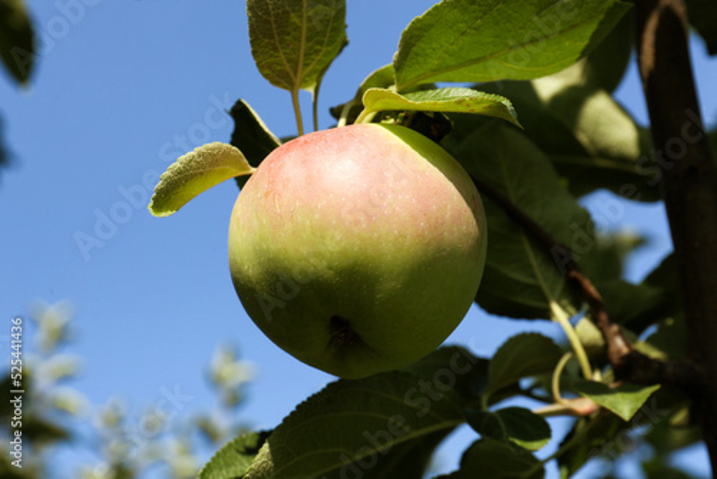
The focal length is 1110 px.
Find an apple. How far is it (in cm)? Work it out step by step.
Pixel: (359, 247)
Edges: (235, 287), (482, 207)
Size in the image = sqrt((482 - 235)**2 + (287 - 207)**2) = 260 px
Real size ~ 6.9 cm
Distance from the camera = focal length * real size / size in the image = 1110 * 6.9 / 260 = 29.5 cm
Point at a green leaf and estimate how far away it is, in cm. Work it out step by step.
Pixel: (509, 243)
Edges: (499, 122), (542, 317)
Size in the image = sqrt((542 - 499)**2 + (317 - 122)**2) = 200 px
Real size ~ 7.3 cm
Distance from the camera = focal length * real size / size in the image = 1110 * 7.3 / 200 = 40.5 cm
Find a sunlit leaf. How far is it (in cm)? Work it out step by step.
Pixel: (439, 102)
Edges: (363, 101), (512, 106)
Size in the image = sqrt((512 - 363)**2 + (106 - 101)**2) = 149 px
Real size ~ 4.0 cm
Distance from the camera = focal length * real size / size in the image = 1110 * 4.0 / 149 = 29.8 cm
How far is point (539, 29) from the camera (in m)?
0.32
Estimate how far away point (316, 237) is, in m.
0.29
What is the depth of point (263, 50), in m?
0.33
